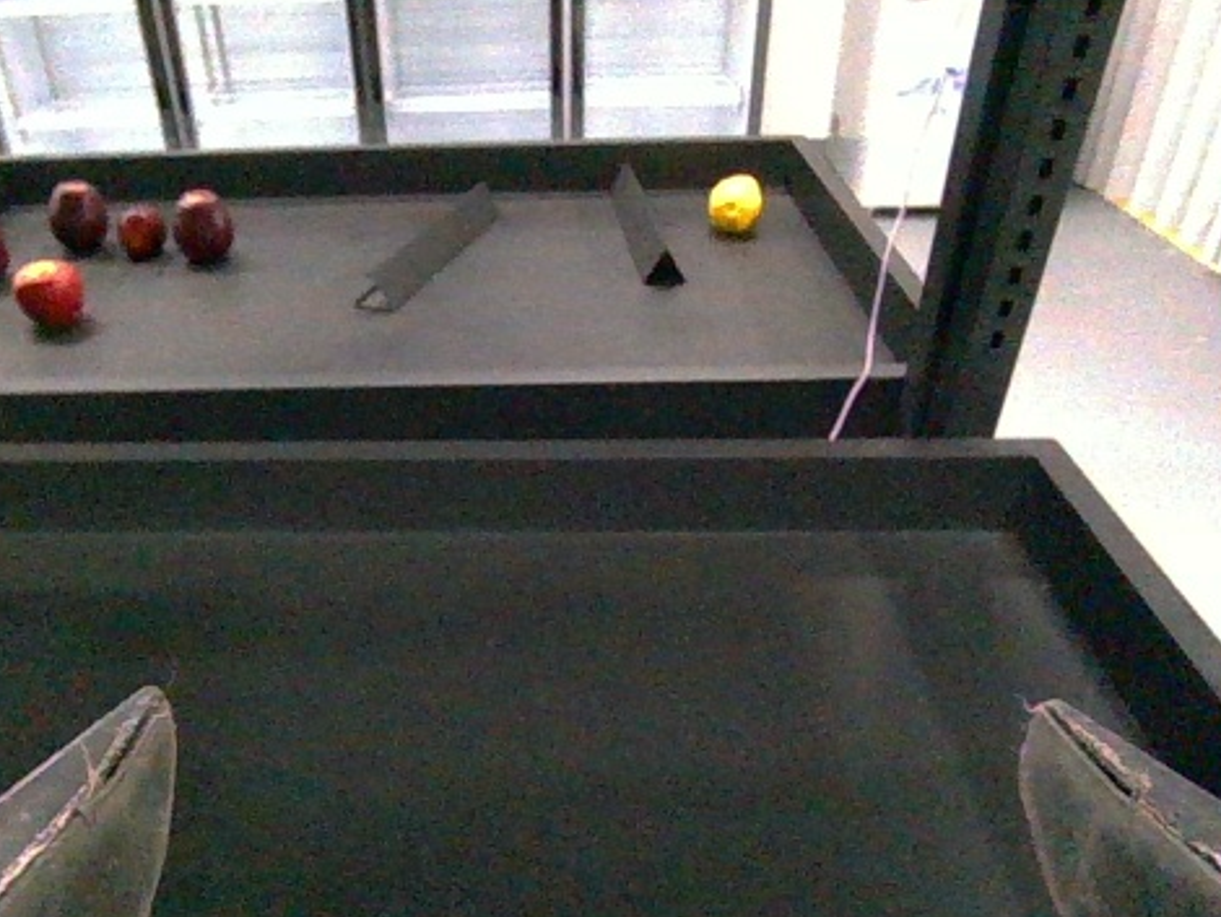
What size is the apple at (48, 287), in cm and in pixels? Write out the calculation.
Physical span ≈ 7.2 cm
Edges: (48, 261), (48, 328)
Span in the image = 328 - 261 = 67 px
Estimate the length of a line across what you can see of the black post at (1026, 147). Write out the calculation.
Physical span ≈ 7.5 cm
Edges: (959, 126), (1073, 162)
Span in the image = √((1073 - 959)² + (162 - 126)²) = 120 px
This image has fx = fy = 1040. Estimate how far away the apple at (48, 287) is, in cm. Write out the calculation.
Depth = focal length × physical span / span in the image = 1040 × 7.2 / 67 = 111.8 cm
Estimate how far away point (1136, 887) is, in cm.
8.3
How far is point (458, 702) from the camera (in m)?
0.653
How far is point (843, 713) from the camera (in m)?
0.644
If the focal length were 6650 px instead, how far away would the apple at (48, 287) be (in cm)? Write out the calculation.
Depth = focal length × physical span / span in the image = 6650 × 7.2 / 67 = 714.6 cm
